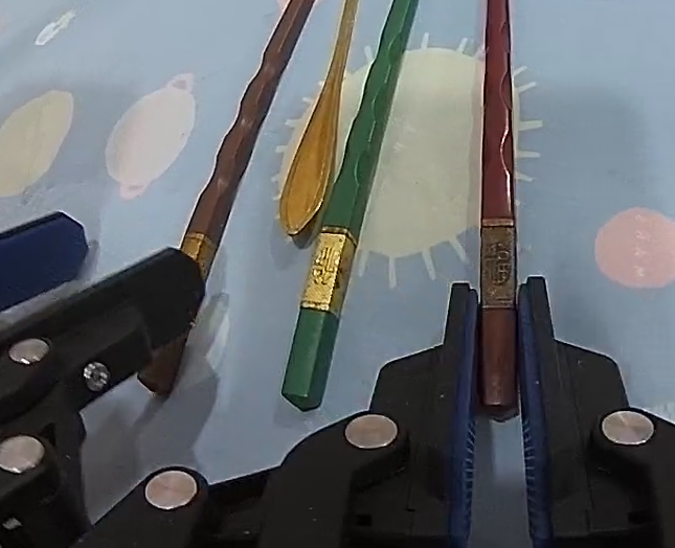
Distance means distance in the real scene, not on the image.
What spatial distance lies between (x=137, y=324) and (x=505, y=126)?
0.093m

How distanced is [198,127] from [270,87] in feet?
0.082

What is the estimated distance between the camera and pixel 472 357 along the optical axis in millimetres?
100

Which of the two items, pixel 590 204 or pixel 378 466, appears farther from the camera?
pixel 590 204

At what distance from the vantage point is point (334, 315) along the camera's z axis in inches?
5.53

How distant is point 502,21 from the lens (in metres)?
0.159

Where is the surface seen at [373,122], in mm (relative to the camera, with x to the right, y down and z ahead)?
(8, -37, 158)

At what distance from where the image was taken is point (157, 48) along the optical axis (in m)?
0.214

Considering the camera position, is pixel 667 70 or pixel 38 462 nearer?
pixel 38 462

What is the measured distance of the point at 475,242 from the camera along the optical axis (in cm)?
13.8

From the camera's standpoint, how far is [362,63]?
0.174 meters

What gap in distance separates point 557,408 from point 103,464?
0.377ft

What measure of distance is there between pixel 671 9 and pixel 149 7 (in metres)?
0.186

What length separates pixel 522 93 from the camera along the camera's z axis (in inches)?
5.87

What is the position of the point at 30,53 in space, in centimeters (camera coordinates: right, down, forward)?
(-13.8, -8.5, 24.8)

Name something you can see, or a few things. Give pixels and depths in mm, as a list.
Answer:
- brown chopstick [278, 71]: 184 mm
- dark red chopstick [495, 92]: 150 mm

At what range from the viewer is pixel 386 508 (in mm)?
73
